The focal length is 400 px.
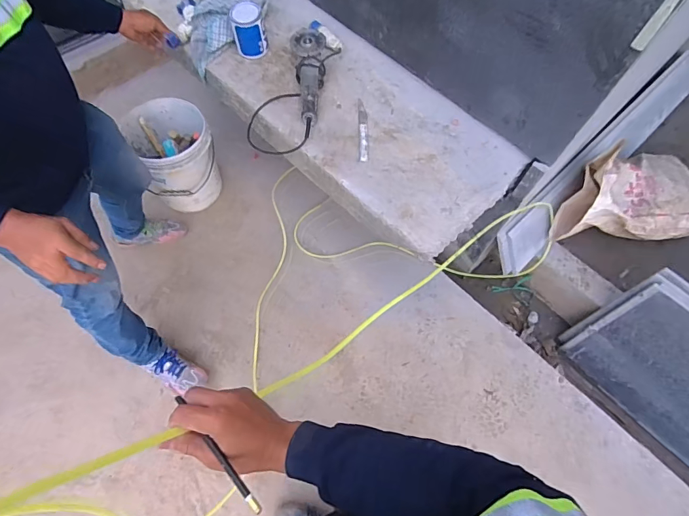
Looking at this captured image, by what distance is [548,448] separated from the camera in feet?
4.39

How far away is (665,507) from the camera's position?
131.5 centimetres

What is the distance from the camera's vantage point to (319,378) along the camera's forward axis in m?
1.42

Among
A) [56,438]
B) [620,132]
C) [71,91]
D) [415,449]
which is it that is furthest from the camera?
[620,132]

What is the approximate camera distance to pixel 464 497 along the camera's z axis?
313mm

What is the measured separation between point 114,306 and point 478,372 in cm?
119.6

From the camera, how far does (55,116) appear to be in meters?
0.76

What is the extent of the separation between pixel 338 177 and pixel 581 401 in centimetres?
115.6

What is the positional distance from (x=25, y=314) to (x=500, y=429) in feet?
5.90

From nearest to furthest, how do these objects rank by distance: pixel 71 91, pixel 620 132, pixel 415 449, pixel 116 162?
pixel 415 449 → pixel 71 91 → pixel 116 162 → pixel 620 132

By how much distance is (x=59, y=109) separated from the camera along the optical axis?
769 millimetres

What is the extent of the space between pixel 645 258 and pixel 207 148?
5.931 ft

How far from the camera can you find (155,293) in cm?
151.8

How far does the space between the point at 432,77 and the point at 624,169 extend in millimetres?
930

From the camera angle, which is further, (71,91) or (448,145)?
(448,145)

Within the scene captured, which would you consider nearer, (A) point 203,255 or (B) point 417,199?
(B) point 417,199

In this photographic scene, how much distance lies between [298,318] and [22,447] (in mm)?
954

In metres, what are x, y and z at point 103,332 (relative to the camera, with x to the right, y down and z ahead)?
(-0.665, 0.205, 1.110)

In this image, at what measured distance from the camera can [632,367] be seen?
1.49 metres

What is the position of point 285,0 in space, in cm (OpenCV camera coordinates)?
(-20.8, -91.6, 143.2)

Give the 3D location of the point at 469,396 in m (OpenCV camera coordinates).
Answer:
(0.439, 0.484, 1.408)

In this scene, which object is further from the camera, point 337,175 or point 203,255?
point 203,255

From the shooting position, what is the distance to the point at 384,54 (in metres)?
1.32
